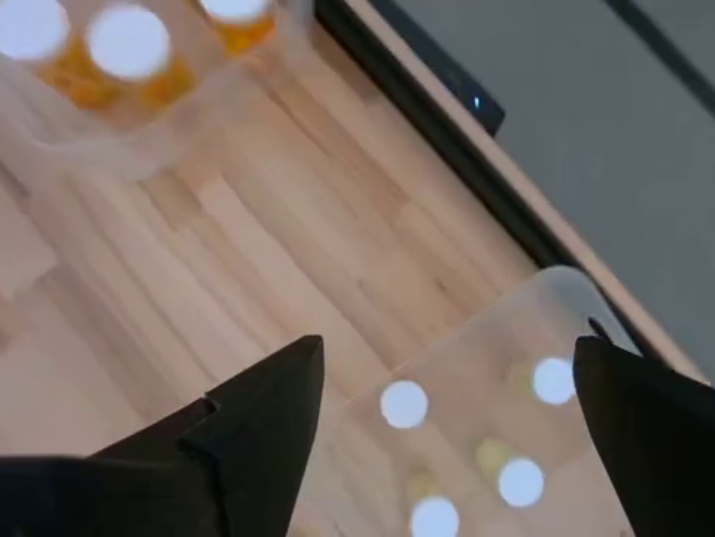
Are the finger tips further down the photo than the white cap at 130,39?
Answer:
Yes.
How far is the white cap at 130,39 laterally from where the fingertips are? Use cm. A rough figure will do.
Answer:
Just about 18 cm to the left.
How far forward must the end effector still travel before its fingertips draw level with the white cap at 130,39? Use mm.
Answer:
217 mm forward.
